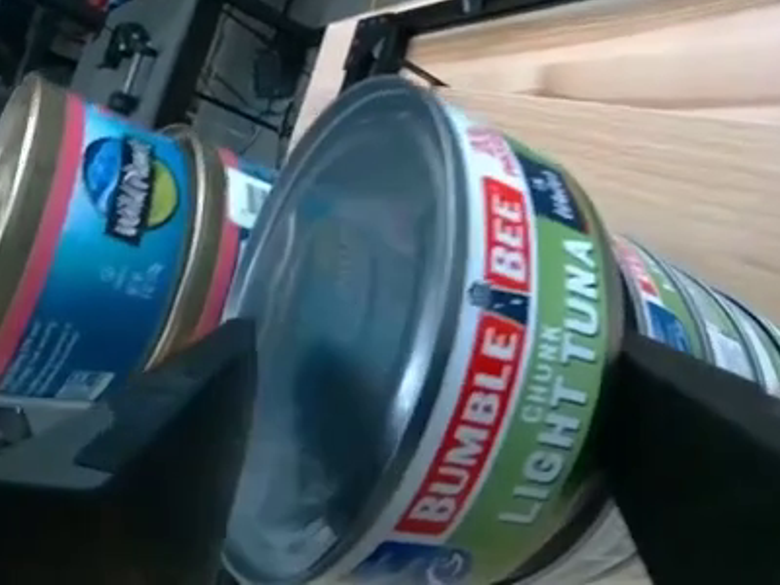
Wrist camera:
Would the gripper have to move left or right to meet the can @ 75,275?
left
How far ahead of your fingertips is the can @ 75,275, counting only the way the gripper faces, in cm? A rough figure will do.
3 cm
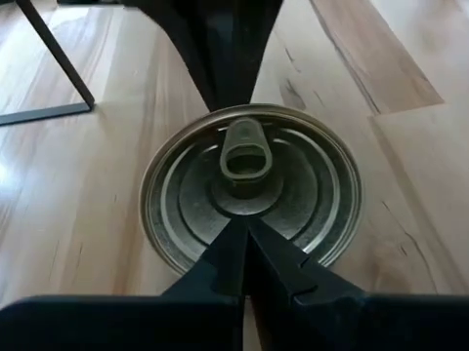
Would the gripper have to move left or right to meet the can @ 307,204?
right
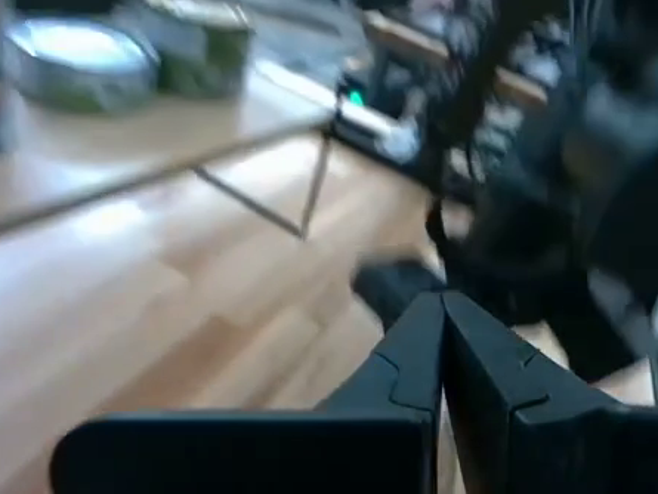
Would the gripper have to move left or right to meet the can @ 195,25?
left
